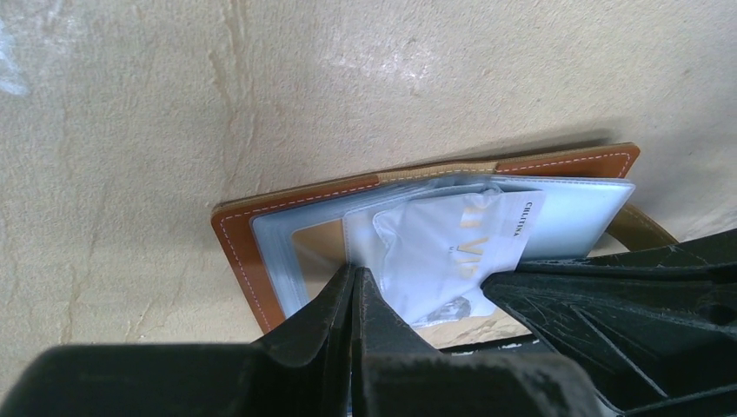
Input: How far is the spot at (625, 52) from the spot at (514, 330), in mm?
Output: About 207 mm
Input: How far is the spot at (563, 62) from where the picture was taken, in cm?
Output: About 12.0 cm
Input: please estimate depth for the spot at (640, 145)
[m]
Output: About 0.161 m
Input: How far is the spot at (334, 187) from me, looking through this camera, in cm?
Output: About 12.8 cm
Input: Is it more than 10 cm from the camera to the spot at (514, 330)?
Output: Yes
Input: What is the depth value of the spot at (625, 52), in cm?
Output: About 12.3 cm
